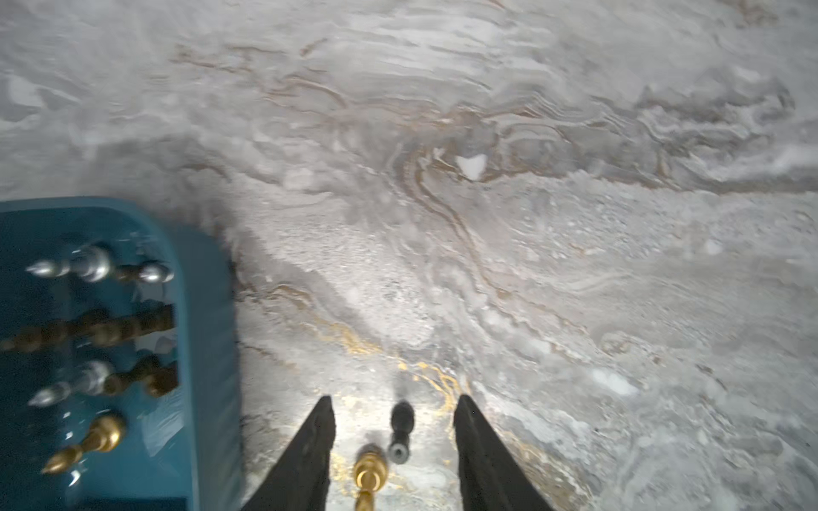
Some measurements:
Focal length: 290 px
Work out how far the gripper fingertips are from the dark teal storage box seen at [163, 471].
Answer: Around 0.241 m to the dark teal storage box.
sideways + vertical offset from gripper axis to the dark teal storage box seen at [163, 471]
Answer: You'd move 0.179 m to the left and 0.151 m down.
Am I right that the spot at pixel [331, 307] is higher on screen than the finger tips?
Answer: Yes.
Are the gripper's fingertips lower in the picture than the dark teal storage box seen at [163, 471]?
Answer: No.
